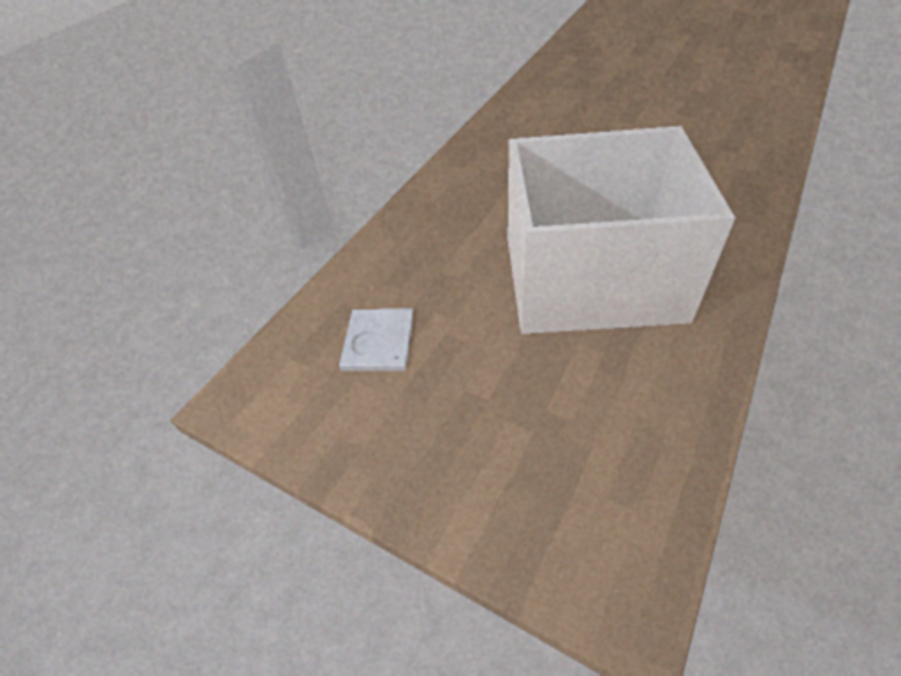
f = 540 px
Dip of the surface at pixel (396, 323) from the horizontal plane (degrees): 0 deg
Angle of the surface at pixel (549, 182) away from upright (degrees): 0 deg
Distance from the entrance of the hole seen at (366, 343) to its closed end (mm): 6mm
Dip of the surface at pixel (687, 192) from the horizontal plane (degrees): 90 deg
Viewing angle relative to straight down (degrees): 40 deg
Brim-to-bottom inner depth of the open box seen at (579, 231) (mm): 148mm
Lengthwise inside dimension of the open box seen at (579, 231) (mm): 190mm
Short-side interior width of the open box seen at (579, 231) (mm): 162mm
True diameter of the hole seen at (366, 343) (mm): 39mm
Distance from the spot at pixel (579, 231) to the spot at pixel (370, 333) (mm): 284mm
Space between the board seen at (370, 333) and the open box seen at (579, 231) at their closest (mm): 133mm
